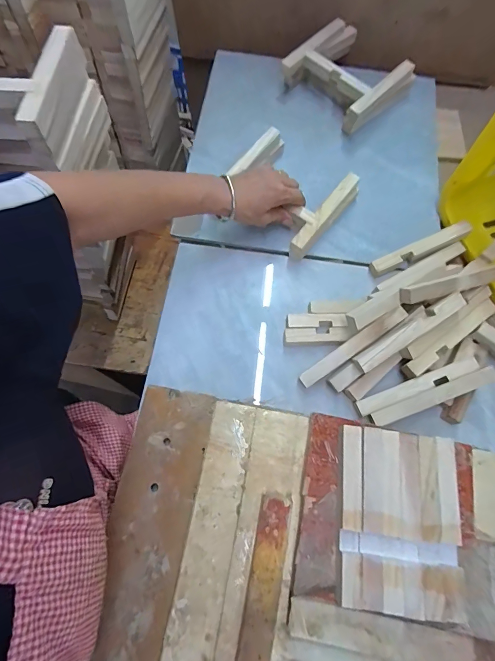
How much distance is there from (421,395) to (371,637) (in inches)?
9.42

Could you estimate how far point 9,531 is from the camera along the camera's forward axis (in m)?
0.18

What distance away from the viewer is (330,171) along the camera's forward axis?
0.57 meters

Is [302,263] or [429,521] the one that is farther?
[302,263]

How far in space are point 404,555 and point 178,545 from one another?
0.715 feet

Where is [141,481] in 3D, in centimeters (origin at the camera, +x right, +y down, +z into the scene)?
(-11.6, 16.4, 37.9)

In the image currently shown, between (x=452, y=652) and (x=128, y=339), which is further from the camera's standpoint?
(x=128, y=339)

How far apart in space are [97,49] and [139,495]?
62.7 cm

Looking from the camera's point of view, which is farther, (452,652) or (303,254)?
(303,254)

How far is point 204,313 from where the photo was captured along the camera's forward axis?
46.6cm

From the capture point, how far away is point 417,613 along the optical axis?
0.29 meters

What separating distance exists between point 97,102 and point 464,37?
0.64 meters

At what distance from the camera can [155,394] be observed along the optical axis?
1.360 feet

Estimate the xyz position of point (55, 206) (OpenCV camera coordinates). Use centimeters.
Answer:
(-15.0, -9.7, 27.3)

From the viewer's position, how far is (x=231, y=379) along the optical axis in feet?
1.44

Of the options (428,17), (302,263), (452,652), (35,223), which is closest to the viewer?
(35,223)

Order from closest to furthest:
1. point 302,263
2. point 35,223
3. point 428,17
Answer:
point 35,223 < point 302,263 < point 428,17

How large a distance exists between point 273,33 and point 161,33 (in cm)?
24.7

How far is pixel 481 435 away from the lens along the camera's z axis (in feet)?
1.37

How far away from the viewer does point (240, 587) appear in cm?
32.7

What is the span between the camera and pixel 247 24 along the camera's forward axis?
0.65m

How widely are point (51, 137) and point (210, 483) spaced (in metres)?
0.38

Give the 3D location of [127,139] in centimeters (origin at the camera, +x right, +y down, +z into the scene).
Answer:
(-22.4, -35.5, 64.9)
